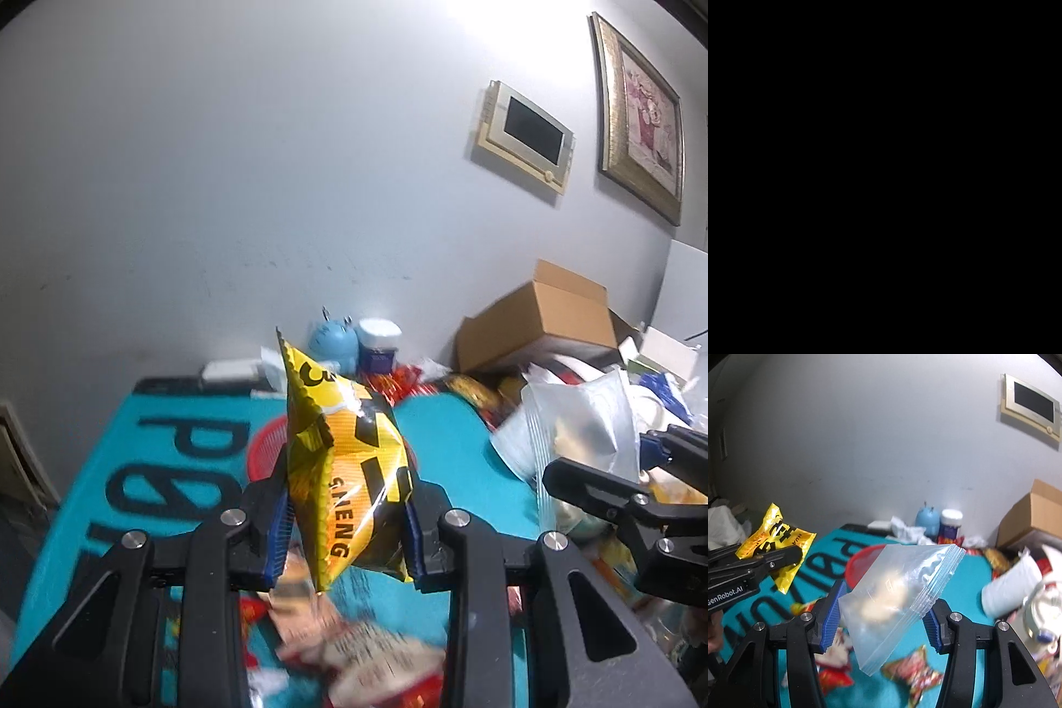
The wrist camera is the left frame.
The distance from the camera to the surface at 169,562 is 2 inches.
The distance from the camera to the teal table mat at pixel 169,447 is 15 inches.
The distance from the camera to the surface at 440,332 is 26 inches.
